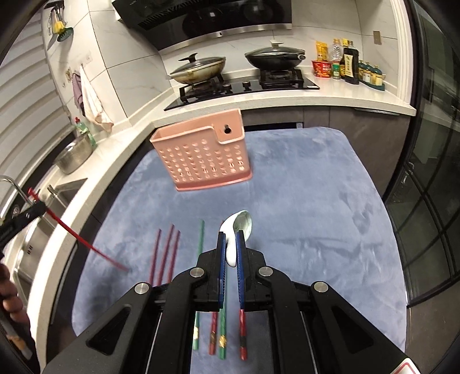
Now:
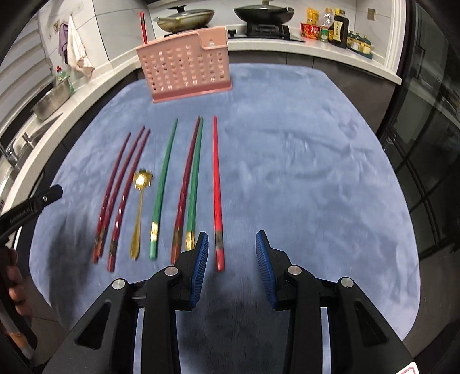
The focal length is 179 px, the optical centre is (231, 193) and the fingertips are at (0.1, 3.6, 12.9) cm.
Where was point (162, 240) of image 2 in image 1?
[202, 337]
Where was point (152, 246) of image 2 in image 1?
[194, 342]
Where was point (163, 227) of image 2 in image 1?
[202, 329]
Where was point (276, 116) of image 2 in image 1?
[295, 217]
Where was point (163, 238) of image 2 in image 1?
[202, 335]
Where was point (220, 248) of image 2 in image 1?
[244, 346]
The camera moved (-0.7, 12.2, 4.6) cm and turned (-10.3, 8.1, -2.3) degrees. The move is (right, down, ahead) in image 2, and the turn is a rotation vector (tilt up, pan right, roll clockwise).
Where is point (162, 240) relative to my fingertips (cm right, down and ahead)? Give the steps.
In image 1: (202, 337)
Lens distortion: too large to triangulate
Depth by eye ≈ 17.7 cm
Right of the camera ≈ -7.3 cm
Down from the camera ≈ 5.1 cm
Offset = (right, down, depth) - fingertips = (-7.3, 5.1, 17.7) - (0.1, 3.6, 12.9) = (-7.4, 1.5, 4.8) cm
Between the fingers? no
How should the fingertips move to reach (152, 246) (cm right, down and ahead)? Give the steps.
In image 1: (194, 342)
Lens distortion: too large to triangulate
Depth by eye ≈ 16.9 cm
Right of the camera ≈ -8.3 cm
Down from the camera ≈ 5.6 cm
Offset = (right, down, depth) - fingertips = (-8.3, 5.6, 16.9) - (0.1, 3.6, 12.9) = (-8.4, 2.0, 4.0) cm
Between the fingers? no
